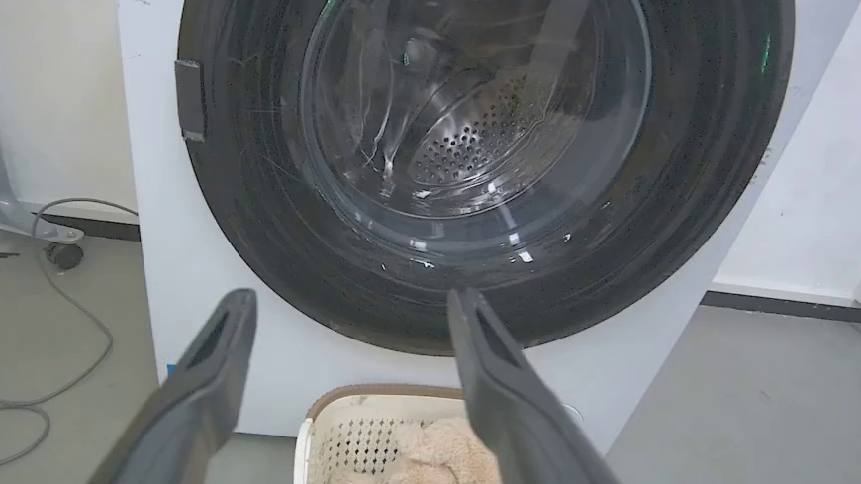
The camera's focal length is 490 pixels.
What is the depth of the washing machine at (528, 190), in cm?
48.1
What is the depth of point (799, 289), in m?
1.143
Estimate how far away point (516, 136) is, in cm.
48.6
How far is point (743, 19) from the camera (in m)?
0.357
